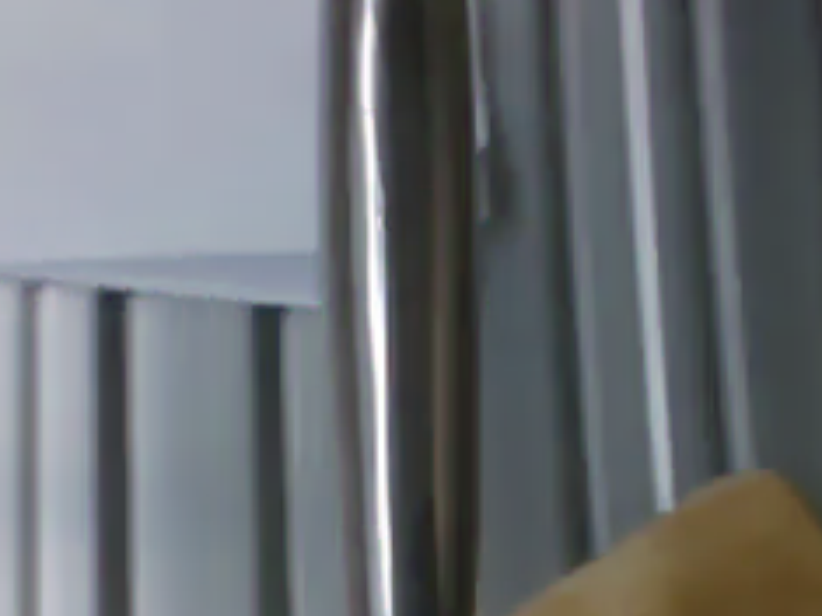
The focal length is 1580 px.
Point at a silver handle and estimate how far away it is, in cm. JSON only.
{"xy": [400, 47], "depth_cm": 15.4}
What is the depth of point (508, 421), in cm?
41.3
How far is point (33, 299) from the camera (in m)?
0.40
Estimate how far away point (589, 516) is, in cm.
41.1
